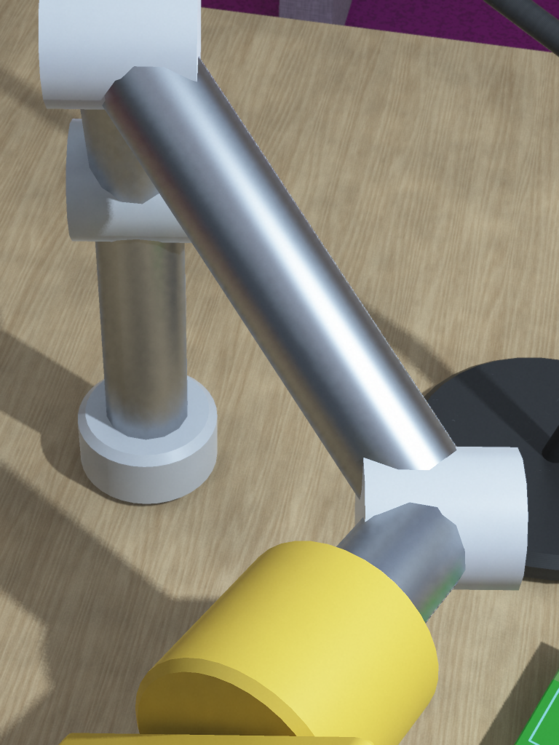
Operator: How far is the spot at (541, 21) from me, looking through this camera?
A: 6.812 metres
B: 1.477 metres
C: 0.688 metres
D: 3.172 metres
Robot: C
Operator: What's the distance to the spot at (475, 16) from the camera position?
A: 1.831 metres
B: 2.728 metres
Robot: B
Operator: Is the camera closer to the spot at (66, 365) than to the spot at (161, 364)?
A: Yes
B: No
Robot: B
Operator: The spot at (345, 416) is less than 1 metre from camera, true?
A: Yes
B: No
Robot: A
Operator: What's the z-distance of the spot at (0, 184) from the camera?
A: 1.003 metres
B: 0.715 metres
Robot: A
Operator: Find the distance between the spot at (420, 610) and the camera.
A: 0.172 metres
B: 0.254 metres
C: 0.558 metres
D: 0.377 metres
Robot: C
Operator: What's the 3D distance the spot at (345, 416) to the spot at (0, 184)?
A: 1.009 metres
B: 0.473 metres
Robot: B
